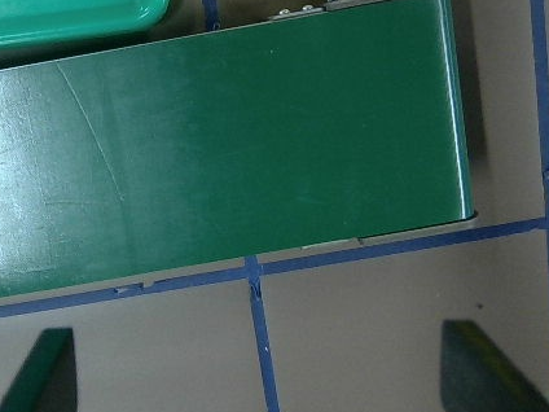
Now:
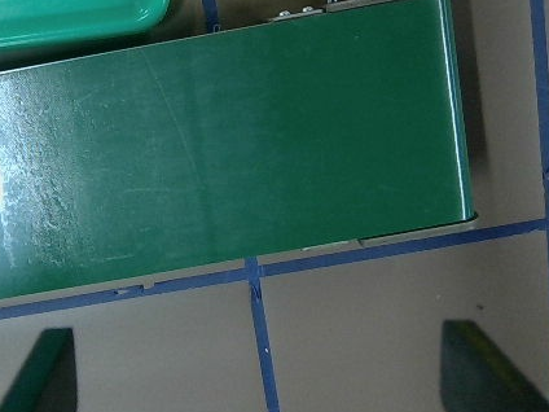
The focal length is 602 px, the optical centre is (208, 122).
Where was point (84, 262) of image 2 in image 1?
[84, 260]
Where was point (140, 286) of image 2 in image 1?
[140, 285]
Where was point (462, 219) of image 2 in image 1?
[462, 218]
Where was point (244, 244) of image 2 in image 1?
[243, 242]
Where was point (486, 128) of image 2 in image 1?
[485, 127]
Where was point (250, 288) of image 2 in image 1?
[250, 286]
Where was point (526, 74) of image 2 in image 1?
[526, 73]
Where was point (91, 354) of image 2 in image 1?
[90, 353]
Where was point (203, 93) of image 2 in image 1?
[203, 92]
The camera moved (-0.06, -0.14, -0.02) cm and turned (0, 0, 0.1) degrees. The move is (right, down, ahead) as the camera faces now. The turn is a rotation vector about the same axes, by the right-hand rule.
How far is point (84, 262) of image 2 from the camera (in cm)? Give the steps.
In image 1: (84, 260)
Lens distortion: small
Corrected for the turn = (84, 260) rotated by (0, 0, -0.1) degrees = (84, 260)
Shift in y = 260 - 262 = -2 px, too small to triangulate
Estimated depth ≈ 39.8 cm
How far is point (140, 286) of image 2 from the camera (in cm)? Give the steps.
In image 1: (140, 285)
Lens distortion: small
Corrected for the turn = (140, 285) rotated by (0, 0, -0.1) degrees = (140, 285)
Shift in y = 285 - 286 = -1 px, too small to triangulate
Estimated depth ≈ 47.5 cm
